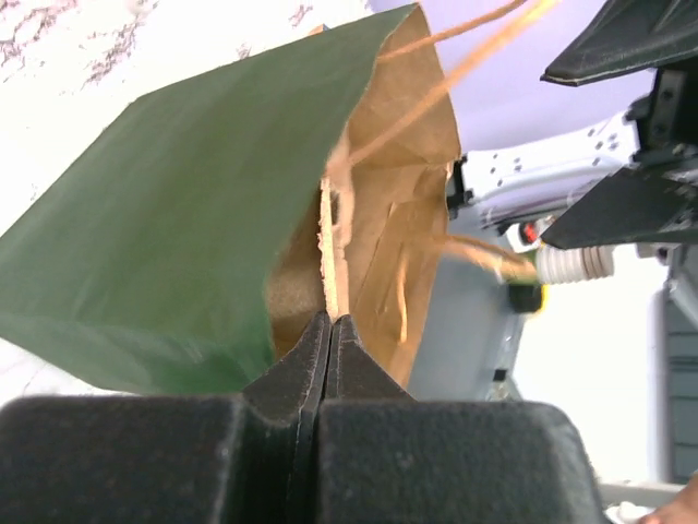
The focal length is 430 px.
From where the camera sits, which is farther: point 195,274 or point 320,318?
point 195,274

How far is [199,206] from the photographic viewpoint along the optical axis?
0.621 ft

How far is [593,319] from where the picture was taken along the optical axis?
2.55 m

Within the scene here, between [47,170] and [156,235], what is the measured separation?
8.57 inches

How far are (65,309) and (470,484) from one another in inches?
8.70

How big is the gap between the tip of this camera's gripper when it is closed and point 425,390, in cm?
59.9

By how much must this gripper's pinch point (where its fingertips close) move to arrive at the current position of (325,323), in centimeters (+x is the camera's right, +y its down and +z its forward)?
(-0.1, -0.2, -2.2)

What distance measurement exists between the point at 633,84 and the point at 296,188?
73.4 centimetres

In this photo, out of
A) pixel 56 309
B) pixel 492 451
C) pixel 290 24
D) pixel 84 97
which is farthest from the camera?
pixel 290 24

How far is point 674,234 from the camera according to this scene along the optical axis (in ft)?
0.69

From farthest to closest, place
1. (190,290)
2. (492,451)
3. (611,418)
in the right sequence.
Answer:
(611,418)
(190,290)
(492,451)

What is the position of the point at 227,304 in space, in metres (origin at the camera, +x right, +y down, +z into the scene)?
(-0.042, 0.012, 0.145)

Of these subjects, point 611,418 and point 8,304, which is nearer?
point 8,304

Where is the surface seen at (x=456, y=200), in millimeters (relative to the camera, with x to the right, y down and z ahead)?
(162, -103, 661)

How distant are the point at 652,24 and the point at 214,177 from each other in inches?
7.35

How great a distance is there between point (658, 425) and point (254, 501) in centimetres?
266.1

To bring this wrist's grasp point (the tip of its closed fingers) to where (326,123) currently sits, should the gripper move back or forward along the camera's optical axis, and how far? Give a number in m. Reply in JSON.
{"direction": "forward", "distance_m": 0.027}

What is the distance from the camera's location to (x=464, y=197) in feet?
2.14

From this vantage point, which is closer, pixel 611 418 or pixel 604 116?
pixel 604 116

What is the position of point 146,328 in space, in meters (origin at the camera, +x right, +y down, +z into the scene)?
(-0.077, 0.023, 0.159)

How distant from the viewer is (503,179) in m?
0.60

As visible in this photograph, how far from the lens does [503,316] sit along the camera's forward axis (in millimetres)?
976

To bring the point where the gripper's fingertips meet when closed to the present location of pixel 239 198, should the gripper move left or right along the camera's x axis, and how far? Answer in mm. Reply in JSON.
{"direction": "left", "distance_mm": 40}

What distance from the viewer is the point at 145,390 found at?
0.23 meters

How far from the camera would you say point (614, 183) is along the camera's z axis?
240mm

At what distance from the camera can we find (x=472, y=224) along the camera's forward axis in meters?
0.91

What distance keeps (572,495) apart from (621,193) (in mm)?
250
